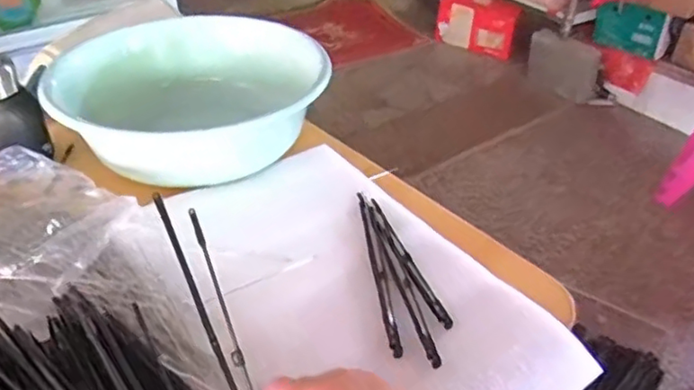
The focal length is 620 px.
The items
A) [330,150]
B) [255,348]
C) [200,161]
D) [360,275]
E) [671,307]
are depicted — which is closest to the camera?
[255,348]

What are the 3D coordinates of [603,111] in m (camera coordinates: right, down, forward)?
(0.923, -0.299, 2.214)

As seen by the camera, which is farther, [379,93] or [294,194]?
[379,93]

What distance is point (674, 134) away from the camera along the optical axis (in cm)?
215.0

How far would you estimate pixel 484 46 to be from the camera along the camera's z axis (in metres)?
2.579

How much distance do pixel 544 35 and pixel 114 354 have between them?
2225 millimetres

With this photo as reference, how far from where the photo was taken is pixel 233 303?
0.505 m

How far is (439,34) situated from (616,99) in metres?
0.798

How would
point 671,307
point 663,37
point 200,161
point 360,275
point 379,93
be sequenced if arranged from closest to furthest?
point 360,275 < point 200,161 < point 671,307 < point 663,37 < point 379,93

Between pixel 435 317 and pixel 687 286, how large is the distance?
1.359 meters

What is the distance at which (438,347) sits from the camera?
48.0 cm

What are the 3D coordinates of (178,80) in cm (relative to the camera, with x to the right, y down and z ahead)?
(-21.3, -14.5, 77.8)

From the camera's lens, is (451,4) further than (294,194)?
Yes

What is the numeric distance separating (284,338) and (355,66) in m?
2.092

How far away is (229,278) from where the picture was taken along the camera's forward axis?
1.735 ft

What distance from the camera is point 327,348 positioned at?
47.8 cm

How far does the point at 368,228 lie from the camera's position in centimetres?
58.7

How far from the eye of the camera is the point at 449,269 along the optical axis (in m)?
0.548

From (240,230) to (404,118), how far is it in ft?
6.546

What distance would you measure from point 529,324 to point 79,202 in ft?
1.395

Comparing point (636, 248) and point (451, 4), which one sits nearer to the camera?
point (636, 248)

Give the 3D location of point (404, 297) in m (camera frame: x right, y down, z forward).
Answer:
(0.049, 0.087, 0.519)

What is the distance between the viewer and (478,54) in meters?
2.563
